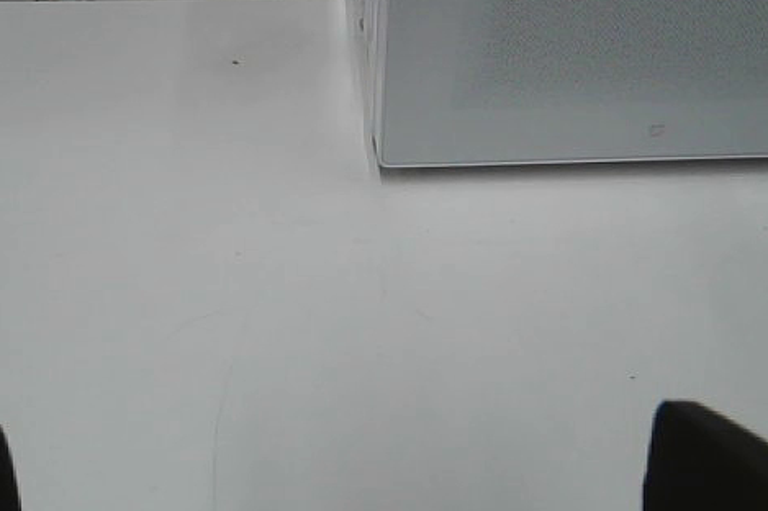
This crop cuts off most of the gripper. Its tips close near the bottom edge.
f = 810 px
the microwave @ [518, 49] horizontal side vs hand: right
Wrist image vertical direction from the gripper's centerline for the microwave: up
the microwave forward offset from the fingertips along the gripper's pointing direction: 37.4 cm
